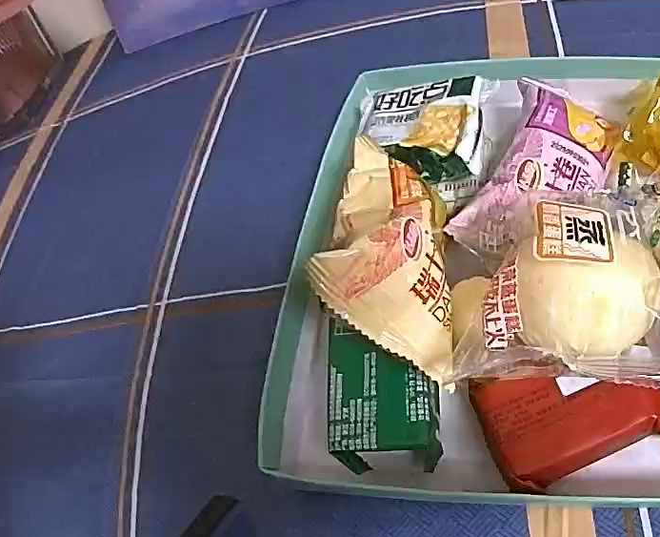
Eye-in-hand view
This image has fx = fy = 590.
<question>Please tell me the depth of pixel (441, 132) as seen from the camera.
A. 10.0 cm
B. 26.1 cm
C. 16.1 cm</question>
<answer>B. 26.1 cm</answer>
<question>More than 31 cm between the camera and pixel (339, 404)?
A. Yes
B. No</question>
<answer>B. No</answer>
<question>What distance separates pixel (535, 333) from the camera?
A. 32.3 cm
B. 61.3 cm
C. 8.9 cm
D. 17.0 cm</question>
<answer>D. 17.0 cm</answer>
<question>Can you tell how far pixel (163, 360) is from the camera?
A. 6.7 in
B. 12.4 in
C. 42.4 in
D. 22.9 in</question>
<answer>B. 12.4 in</answer>
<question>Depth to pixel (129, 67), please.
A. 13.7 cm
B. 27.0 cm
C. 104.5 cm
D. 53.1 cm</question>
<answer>D. 53.1 cm</answer>
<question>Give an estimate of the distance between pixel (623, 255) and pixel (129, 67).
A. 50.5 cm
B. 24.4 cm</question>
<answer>A. 50.5 cm</answer>
